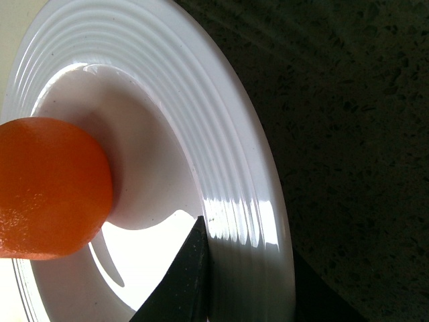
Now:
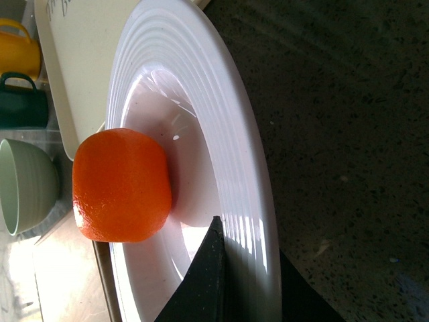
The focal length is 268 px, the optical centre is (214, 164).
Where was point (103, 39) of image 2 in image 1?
out of view
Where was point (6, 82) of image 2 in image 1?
out of view
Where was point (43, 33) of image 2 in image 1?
out of view
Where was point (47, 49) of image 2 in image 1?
out of view
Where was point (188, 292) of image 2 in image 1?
on the gripper
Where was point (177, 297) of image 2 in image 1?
on the gripper
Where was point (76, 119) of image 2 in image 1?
out of view
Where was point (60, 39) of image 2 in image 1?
out of view
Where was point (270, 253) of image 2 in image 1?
on the gripper
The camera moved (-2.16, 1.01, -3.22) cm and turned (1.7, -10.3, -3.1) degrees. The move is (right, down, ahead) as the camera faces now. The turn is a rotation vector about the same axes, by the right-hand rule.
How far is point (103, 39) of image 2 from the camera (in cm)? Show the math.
Same point in image 1: out of view, so can't triangulate
Estimated depth ≈ 26.5 cm
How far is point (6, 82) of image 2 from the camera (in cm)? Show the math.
Same point in image 1: out of view, so can't triangulate
Estimated depth ≈ 39.9 cm
